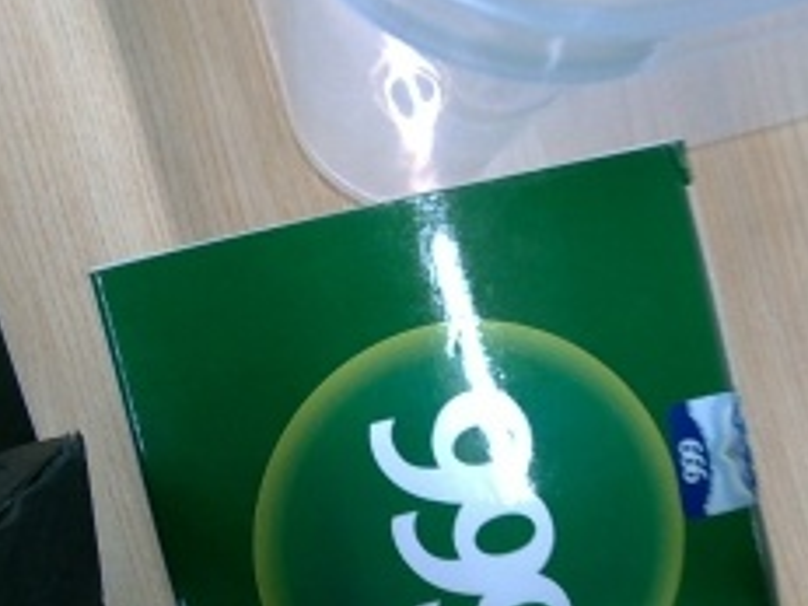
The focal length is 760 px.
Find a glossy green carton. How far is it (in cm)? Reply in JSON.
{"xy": [435, 422], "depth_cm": 9.3}
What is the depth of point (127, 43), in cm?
16.5
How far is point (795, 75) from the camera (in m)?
0.179
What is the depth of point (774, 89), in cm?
17.9
